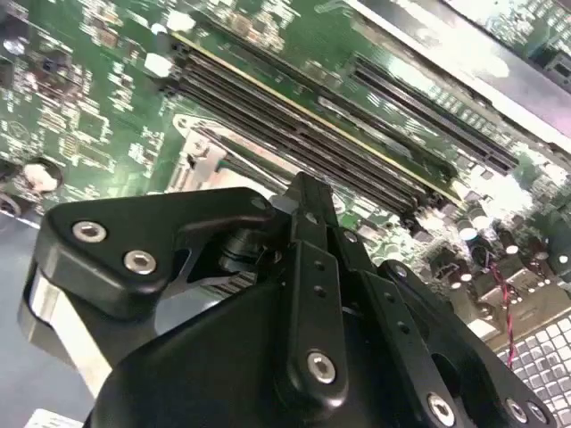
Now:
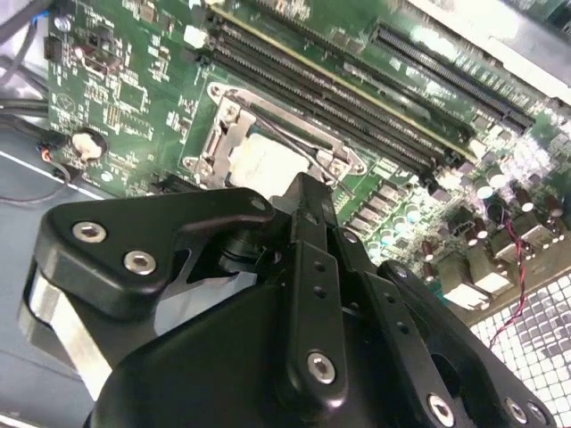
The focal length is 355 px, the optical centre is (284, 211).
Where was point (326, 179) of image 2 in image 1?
hidden
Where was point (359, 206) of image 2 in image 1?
hidden
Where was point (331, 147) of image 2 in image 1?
hidden
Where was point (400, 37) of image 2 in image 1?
[379, 73]
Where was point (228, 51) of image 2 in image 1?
[196, 81]
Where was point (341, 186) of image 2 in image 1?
hidden
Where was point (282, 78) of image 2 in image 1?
[254, 111]
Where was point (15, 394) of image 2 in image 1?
out of view
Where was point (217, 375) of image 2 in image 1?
on the gripper
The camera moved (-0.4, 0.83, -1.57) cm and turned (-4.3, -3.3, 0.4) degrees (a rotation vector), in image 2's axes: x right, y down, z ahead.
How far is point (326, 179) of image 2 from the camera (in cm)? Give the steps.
In image 1: hidden, so can't triangulate
Depth ≈ 22.0 cm
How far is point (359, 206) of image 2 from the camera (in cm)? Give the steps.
In image 1: hidden, so can't triangulate
Depth ≈ 23.2 cm
